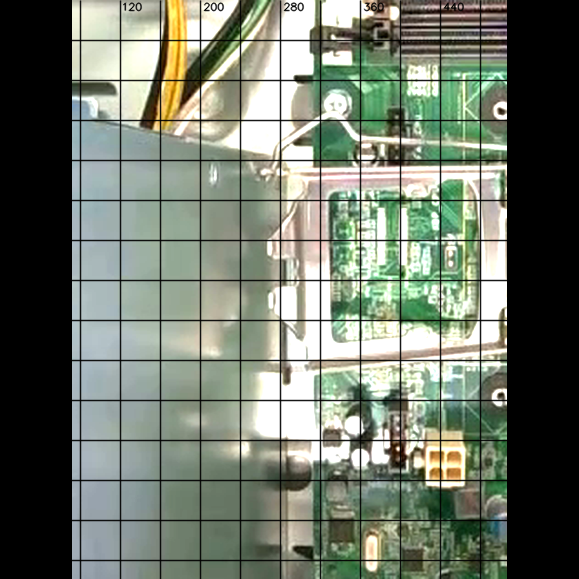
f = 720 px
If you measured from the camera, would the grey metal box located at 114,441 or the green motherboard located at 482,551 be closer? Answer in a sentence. Of the green motherboard located at 482,551 and the grey metal box located at 114,441, the one nearer the lens is the grey metal box.
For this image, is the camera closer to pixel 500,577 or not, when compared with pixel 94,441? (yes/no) No.
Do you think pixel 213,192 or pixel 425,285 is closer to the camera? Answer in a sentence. Between pixel 213,192 and pixel 425,285, the one closer to the camera is pixel 213,192.
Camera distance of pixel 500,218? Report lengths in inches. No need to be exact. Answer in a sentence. The distance between the lens and pixel 500,218 is 7 inches.
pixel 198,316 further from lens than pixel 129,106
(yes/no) No.
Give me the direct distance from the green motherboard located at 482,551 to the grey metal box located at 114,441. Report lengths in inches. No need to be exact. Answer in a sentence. The direct distance between the green motherboard located at 482,551 and the grey metal box located at 114,441 works out to 6 inches.
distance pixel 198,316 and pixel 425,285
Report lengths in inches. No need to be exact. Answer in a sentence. The actual distance between pixel 198,316 and pixel 425,285 is close to 3 inches.
